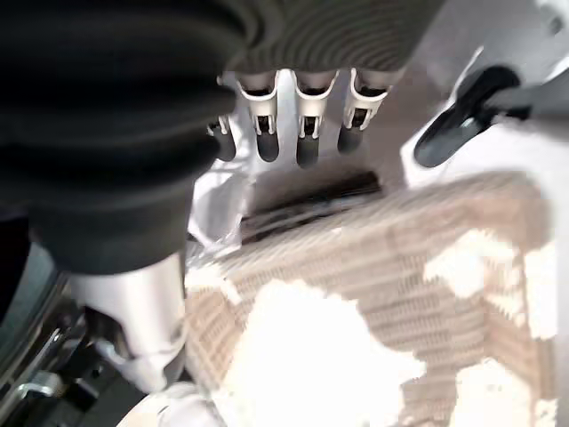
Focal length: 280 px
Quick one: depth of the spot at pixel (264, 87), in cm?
12.3cm.
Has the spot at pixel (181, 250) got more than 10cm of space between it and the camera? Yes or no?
No.
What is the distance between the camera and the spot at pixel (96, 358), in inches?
8.3in.
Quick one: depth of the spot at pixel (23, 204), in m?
0.056m.
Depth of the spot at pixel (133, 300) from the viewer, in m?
0.071m.
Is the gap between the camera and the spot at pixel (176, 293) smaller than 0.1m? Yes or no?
Yes.
